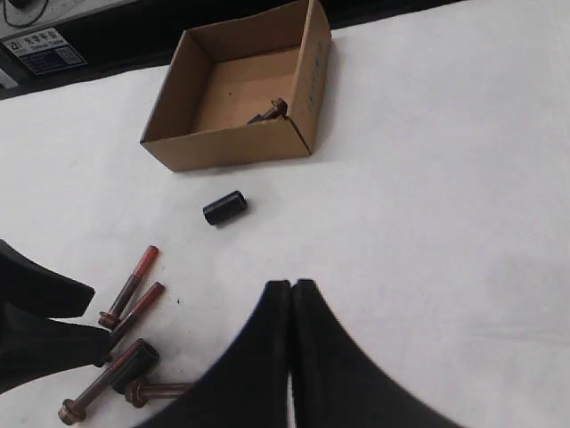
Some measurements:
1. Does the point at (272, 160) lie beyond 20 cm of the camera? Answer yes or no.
Yes.
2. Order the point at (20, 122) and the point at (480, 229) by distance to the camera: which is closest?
point at (480, 229)
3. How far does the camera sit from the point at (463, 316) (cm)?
25.2
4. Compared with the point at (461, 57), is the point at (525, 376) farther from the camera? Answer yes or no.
No.
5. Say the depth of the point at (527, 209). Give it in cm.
27.0
